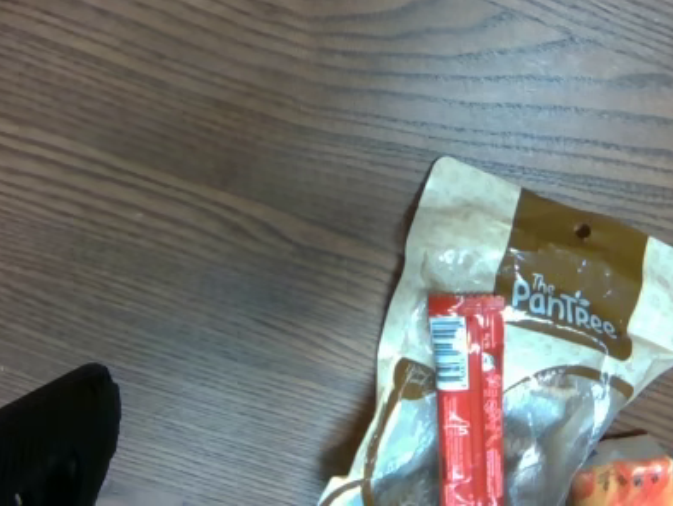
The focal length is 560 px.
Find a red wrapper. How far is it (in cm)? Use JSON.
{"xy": [463, 315], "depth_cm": 24.4}
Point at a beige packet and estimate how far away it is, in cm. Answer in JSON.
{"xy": [603, 291], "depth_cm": 25.8}
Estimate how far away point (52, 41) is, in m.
0.25
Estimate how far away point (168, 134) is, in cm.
25.5
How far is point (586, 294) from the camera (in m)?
0.26
